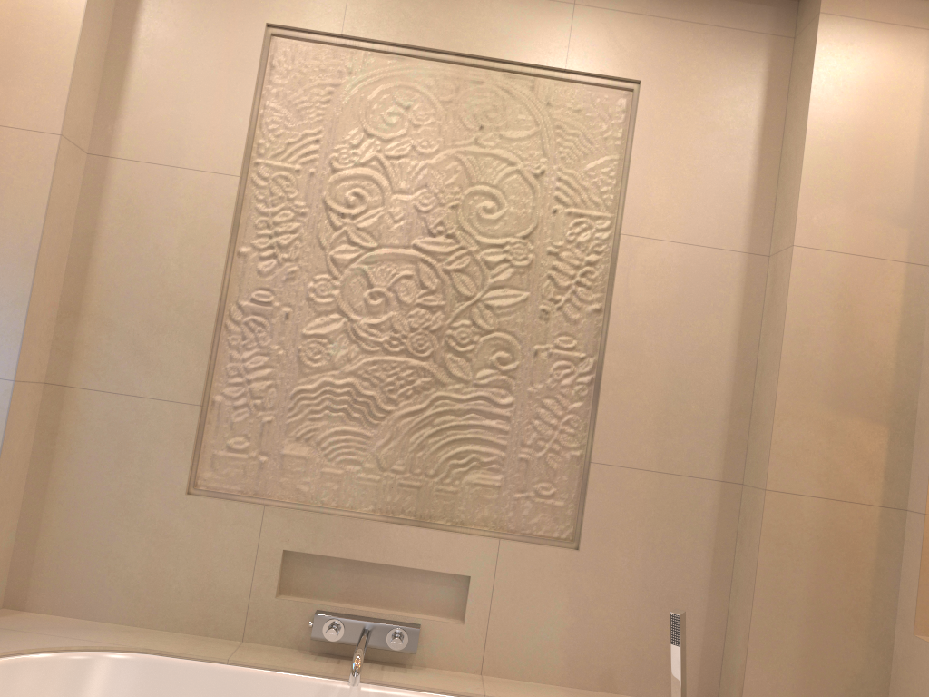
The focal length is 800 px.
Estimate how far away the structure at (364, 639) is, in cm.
201.6
